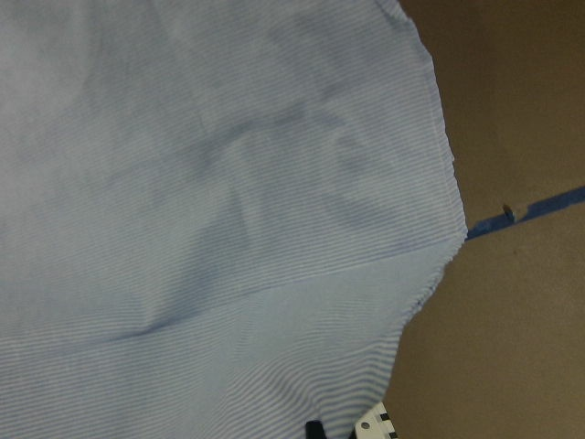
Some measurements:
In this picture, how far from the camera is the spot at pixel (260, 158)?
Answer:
Somewhere near 26.1 cm.
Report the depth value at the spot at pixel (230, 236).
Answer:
About 26.6 cm.
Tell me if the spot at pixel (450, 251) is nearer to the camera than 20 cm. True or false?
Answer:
False.
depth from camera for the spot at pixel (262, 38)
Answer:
I'd say 24.9 cm.
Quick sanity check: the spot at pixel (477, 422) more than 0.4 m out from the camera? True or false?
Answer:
False.
